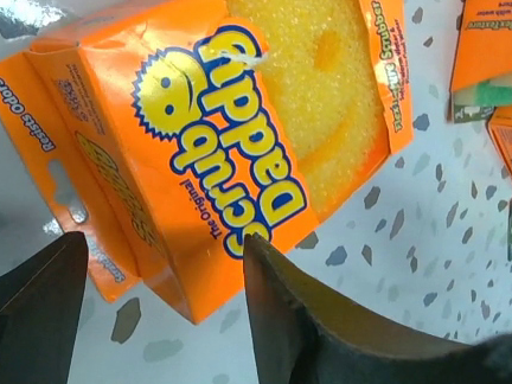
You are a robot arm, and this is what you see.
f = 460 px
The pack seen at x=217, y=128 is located 40 mm from the end effector's fingertips.
